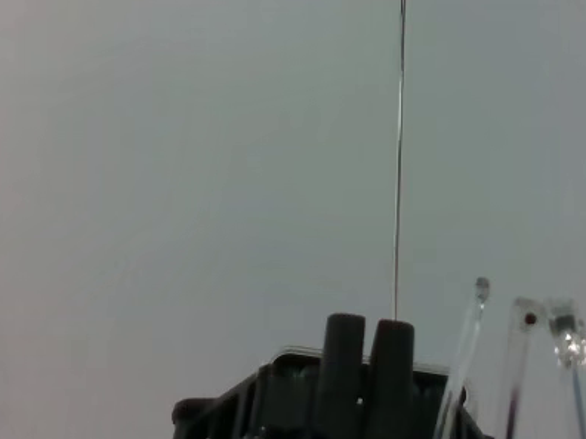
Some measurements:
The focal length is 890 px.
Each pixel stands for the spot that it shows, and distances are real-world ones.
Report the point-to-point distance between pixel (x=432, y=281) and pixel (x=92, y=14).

around 15.0in

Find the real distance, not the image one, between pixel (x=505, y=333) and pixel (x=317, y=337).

around 5.8in

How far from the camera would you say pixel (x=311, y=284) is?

around 28.5in

